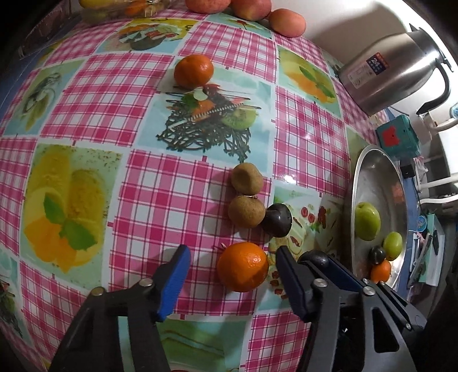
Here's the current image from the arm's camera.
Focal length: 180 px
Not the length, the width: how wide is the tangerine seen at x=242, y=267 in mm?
approximately 36 mm
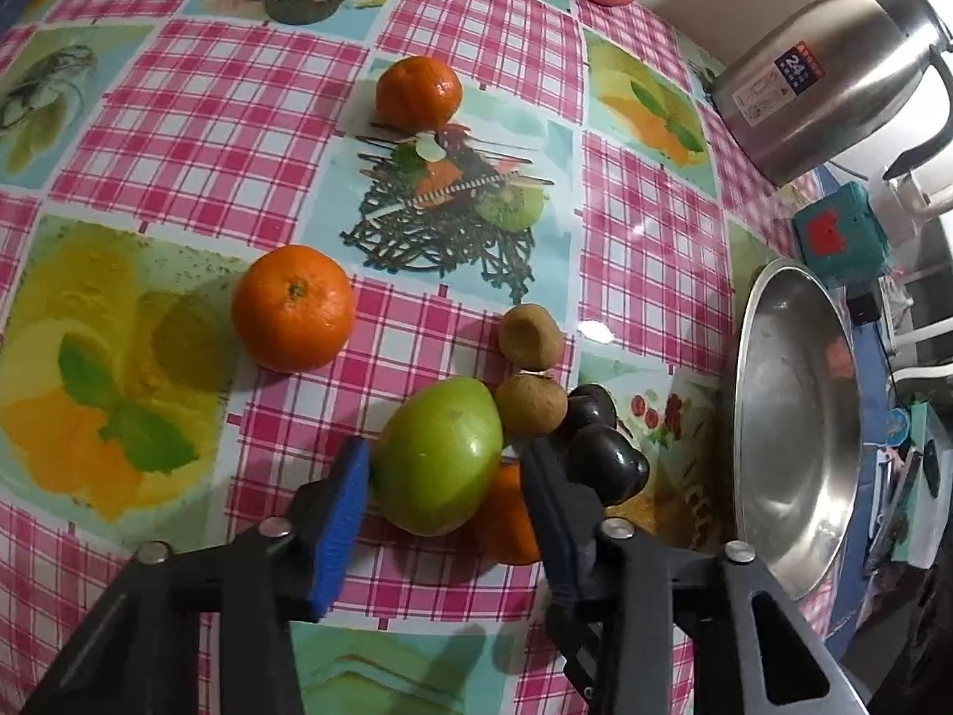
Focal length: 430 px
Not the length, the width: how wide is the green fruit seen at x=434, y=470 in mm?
approximately 37 mm
